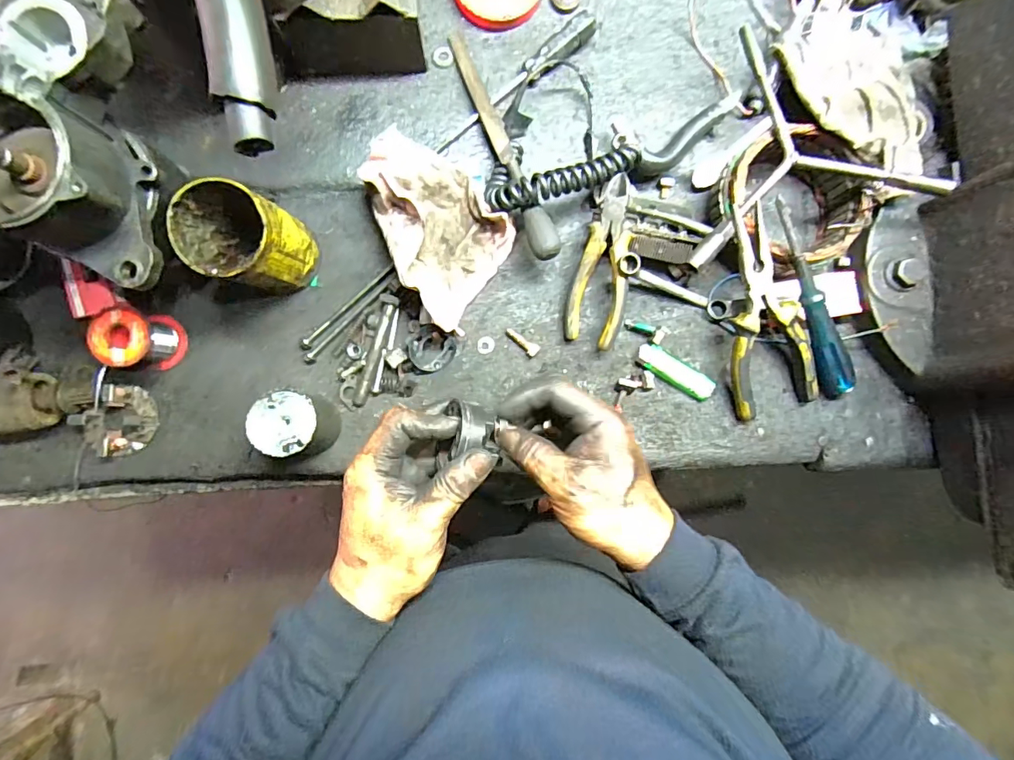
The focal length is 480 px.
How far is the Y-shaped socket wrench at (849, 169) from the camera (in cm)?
43.4
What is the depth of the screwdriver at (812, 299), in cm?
43.4
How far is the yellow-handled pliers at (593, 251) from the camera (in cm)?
45.0
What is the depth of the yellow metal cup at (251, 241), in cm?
41.8
